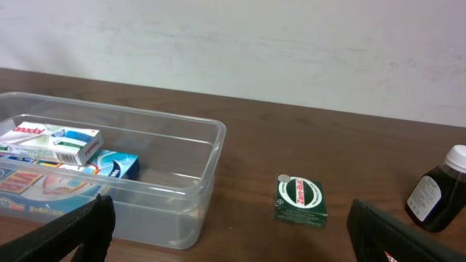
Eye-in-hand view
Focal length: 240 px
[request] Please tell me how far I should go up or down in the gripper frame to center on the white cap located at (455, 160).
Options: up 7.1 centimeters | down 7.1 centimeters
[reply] down 7.1 centimeters
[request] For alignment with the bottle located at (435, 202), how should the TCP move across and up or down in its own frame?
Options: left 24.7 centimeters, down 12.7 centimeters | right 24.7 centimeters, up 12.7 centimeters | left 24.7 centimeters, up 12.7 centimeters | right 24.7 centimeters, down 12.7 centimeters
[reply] right 24.7 centimeters, down 12.7 centimeters
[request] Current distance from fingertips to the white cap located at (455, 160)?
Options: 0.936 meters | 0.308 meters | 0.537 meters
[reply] 0.308 meters
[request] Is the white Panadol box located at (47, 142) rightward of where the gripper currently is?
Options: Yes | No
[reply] No
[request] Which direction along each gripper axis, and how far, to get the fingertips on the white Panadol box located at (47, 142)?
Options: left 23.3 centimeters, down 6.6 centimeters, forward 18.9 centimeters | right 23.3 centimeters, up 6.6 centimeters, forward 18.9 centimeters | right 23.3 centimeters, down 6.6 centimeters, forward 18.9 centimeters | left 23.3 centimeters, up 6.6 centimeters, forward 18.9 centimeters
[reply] left 23.3 centimeters, down 6.6 centimeters, forward 18.9 centimeters
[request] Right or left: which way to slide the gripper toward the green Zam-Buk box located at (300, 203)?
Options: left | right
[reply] right
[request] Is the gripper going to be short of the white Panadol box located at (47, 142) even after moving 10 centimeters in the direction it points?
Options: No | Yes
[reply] Yes
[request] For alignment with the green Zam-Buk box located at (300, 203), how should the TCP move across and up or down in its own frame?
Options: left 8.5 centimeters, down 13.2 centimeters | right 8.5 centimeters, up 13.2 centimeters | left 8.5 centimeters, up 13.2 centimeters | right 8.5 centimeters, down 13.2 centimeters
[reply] right 8.5 centimeters, down 13.2 centimeters
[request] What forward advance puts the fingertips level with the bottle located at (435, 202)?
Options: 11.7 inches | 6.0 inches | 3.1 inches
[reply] 6.0 inches
